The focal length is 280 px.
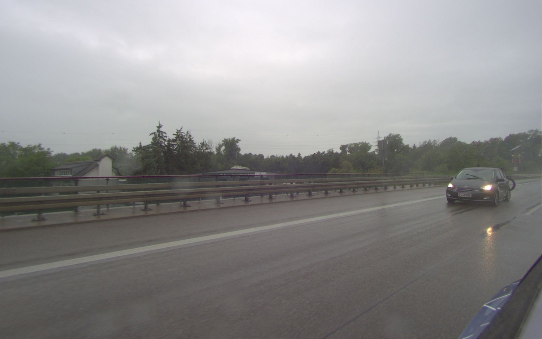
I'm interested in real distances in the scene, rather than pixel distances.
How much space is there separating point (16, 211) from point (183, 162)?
191 feet

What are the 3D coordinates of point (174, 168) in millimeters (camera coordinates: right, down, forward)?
(-20766, 456, 62308)

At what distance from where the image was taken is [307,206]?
10535 millimetres

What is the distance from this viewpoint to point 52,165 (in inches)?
2459

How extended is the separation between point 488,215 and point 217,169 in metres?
59.9

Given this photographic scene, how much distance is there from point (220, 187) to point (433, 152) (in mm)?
47193

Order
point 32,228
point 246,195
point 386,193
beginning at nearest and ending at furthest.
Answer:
point 32,228, point 246,195, point 386,193

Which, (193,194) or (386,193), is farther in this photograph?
(386,193)

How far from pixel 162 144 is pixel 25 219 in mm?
59349

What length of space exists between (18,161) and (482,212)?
74.7 metres

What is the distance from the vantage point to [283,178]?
1284 centimetres

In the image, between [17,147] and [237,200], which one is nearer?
[237,200]

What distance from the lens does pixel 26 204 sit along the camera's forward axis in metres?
6.83

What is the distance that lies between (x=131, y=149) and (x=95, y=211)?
46198 mm

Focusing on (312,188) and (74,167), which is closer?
(312,188)

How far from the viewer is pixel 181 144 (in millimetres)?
65160

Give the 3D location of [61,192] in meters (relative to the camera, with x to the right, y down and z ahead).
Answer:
(-6.04, 0.75, 8.24)

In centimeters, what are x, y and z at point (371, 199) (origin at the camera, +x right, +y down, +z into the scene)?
(475, 147, 1282)

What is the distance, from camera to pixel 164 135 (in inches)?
2581

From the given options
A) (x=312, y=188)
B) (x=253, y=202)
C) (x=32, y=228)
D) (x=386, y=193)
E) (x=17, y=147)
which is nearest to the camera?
(x=32, y=228)

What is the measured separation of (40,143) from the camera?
224 feet

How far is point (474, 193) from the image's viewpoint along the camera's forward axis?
11.6 meters

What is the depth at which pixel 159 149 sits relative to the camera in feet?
182
